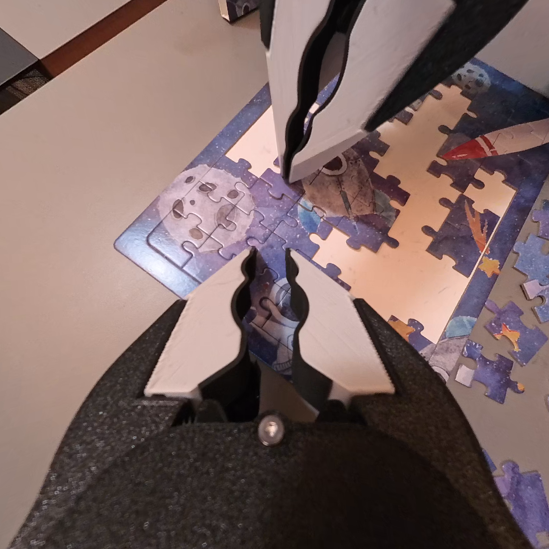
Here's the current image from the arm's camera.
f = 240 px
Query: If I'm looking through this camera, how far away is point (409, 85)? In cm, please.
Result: roughly 8.5 cm
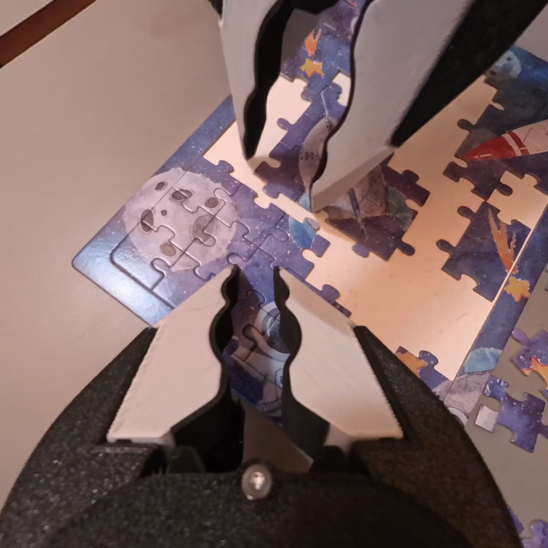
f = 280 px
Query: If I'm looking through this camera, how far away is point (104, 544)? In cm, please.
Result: roughly 3.9 cm
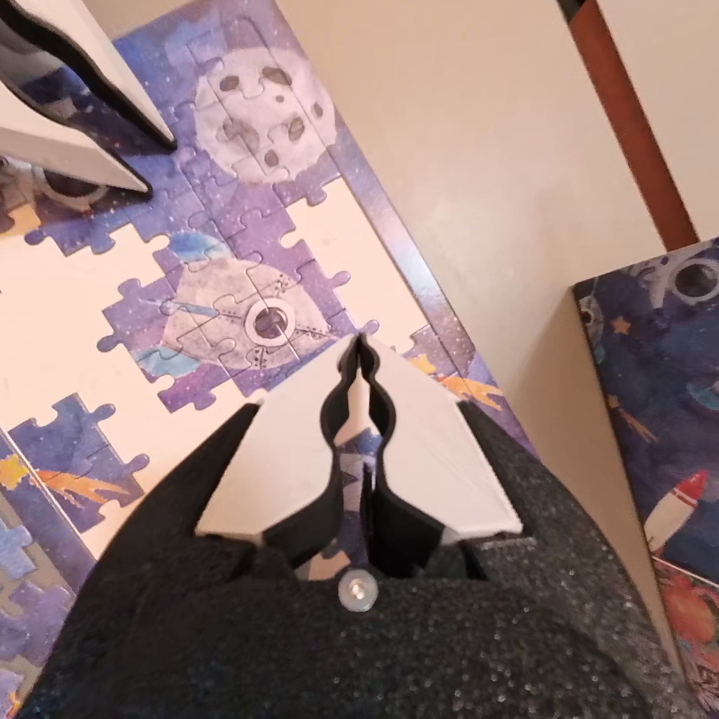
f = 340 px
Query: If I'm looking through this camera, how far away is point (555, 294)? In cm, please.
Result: roughly 17.5 cm
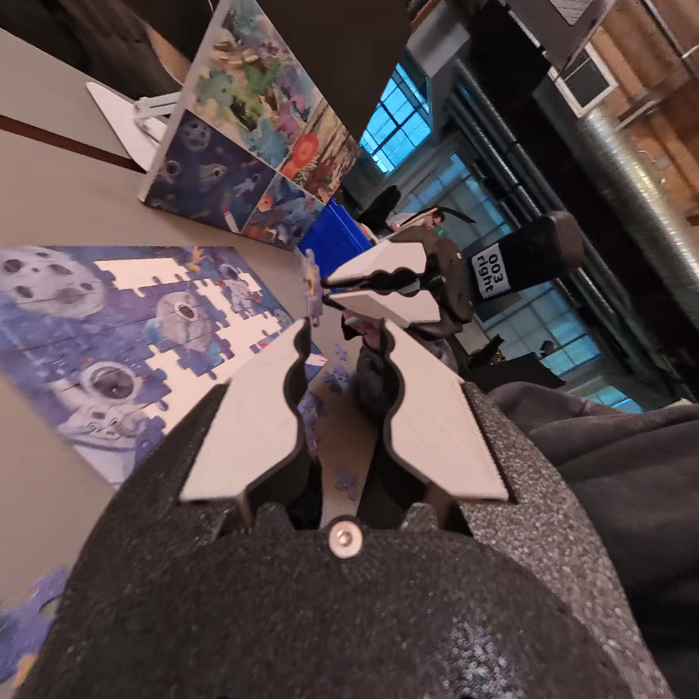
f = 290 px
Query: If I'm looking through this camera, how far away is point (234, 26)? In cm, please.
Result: roughly 26.6 cm
